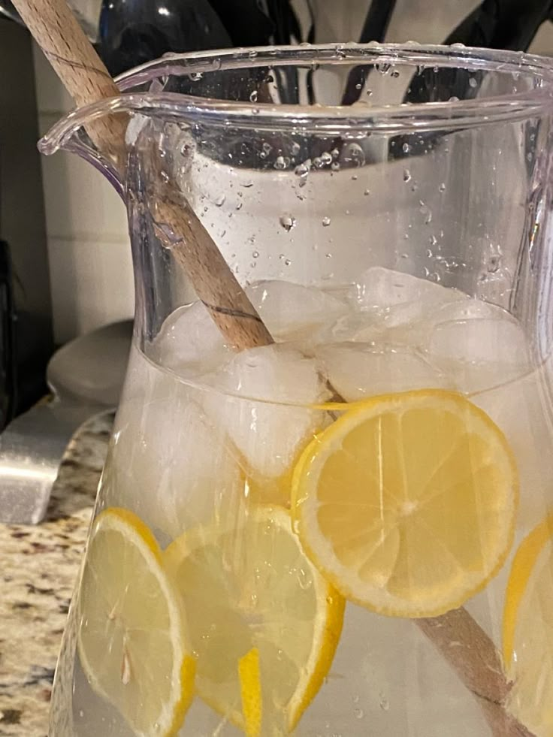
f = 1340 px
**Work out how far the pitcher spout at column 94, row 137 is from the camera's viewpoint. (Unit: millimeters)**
363

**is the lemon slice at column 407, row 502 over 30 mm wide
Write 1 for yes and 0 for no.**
1

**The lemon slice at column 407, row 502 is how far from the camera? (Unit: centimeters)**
33.4

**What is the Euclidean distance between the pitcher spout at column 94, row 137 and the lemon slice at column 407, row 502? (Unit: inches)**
5.1

